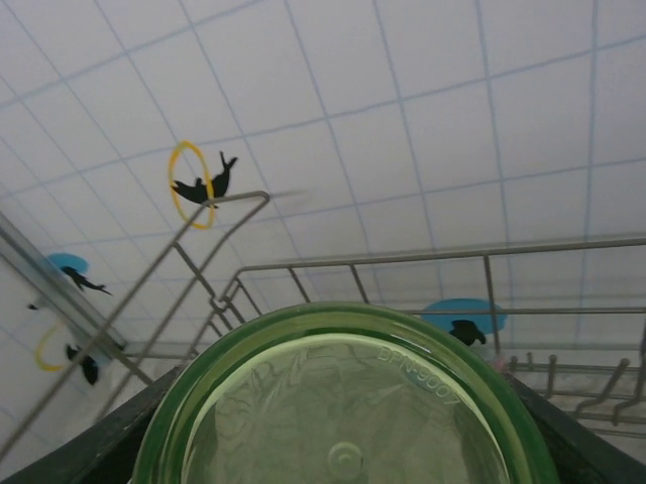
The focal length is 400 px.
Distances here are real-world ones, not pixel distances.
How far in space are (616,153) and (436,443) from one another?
0.985ft

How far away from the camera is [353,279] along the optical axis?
434 millimetres

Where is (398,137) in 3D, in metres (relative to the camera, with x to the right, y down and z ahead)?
(0.057, -0.084, 0.315)

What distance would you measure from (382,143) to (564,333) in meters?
0.271

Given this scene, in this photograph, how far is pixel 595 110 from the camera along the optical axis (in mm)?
265

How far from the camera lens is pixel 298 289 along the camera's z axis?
468 mm

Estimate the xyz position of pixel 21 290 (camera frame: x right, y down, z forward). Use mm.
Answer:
(-440, 70, 562)

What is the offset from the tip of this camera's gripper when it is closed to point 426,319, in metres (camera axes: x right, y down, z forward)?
(0.109, 0.050, 0.344)

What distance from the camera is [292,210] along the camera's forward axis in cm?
39.2

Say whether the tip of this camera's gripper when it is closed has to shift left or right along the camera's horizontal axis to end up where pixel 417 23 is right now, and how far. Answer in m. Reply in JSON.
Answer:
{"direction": "right", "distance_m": 0.058}

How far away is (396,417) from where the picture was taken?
0.068 metres

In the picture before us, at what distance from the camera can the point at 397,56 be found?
277 millimetres

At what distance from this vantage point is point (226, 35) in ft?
0.977

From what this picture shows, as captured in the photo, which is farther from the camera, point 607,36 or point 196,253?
point 196,253

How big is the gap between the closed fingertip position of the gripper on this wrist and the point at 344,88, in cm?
25.6

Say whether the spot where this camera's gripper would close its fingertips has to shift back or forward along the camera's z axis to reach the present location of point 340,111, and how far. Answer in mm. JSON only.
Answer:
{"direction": "forward", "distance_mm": 219}

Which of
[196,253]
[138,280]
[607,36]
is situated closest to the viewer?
[607,36]

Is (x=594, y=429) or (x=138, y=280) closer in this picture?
(x=594, y=429)

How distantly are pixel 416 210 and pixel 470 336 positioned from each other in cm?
17.5

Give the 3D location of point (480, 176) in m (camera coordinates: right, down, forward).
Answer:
(0.124, -0.053, 0.318)

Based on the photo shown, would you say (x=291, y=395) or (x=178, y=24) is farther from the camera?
(x=178, y=24)

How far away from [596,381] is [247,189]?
0.369 m

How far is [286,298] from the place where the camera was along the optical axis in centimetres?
48.5

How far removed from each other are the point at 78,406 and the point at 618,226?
2.271 feet

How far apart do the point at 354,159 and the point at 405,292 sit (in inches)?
6.44

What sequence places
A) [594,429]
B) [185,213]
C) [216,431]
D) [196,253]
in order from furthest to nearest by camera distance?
[196,253] → [185,213] → [594,429] → [216,431]

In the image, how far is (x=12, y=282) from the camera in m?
0.553
